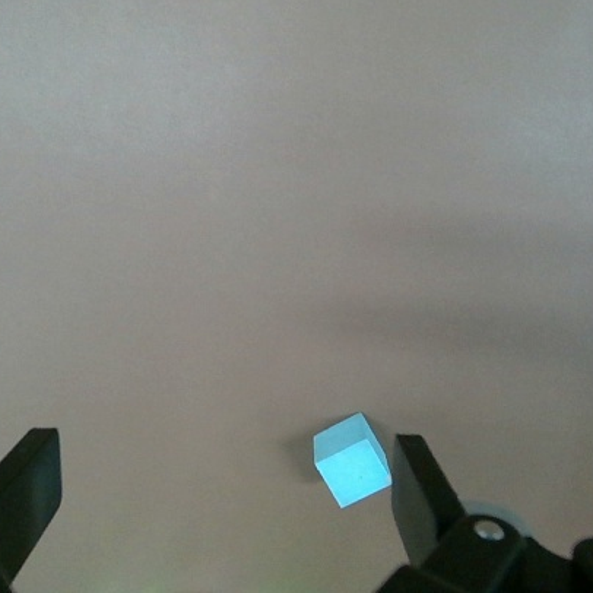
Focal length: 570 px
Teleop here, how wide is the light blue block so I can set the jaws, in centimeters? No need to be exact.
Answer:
about 7 centimetres
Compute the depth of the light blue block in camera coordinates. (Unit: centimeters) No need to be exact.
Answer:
about 58 centimetres
